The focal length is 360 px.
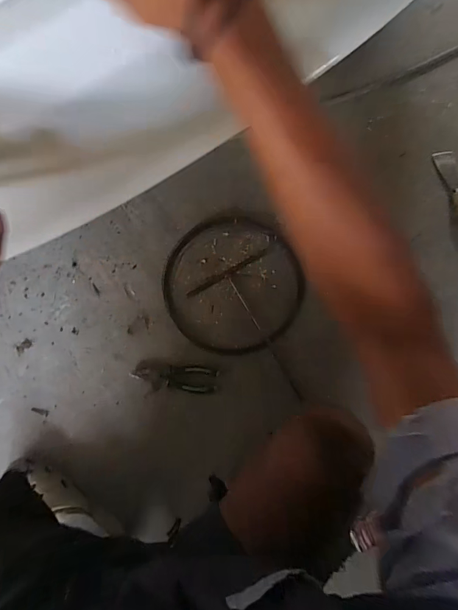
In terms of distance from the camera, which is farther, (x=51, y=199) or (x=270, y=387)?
(x=270, y=387)

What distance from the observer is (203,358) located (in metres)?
0.73

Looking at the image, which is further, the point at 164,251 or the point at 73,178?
the point at 164,251

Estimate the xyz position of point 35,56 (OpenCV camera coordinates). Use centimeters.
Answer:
(-15.1, -19.4, 28.2)

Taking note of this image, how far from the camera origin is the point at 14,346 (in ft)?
2.45

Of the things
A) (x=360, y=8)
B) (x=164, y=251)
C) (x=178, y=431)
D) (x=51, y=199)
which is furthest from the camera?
(x=164, y=251)

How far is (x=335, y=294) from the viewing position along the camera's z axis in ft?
0.94

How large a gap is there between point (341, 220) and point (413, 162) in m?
0.70

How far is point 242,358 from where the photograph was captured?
2.391ft

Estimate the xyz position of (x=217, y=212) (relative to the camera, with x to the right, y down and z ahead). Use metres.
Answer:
(-0.026, -0.199, 0.778)

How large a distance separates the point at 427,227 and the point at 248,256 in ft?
1.31

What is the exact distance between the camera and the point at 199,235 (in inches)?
30.64

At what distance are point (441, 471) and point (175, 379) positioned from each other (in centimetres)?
55.8

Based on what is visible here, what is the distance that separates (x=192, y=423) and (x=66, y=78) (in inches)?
23.10

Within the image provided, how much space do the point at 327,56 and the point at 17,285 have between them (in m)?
0.71

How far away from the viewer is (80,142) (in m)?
0.33

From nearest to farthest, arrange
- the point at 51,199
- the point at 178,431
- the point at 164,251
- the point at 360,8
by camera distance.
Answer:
1. the point at 51,199
2. the point at 360,8
3. the point at 178,431
4. the point at 164,251

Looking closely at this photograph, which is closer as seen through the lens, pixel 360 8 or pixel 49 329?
pixel 360 8

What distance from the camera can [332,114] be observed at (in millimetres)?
774

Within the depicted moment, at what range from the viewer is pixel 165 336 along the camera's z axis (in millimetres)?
746

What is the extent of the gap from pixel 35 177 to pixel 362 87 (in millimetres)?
793

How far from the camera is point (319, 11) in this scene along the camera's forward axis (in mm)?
456

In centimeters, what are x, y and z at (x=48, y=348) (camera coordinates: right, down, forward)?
(-37.5, 9.0, 75.1)
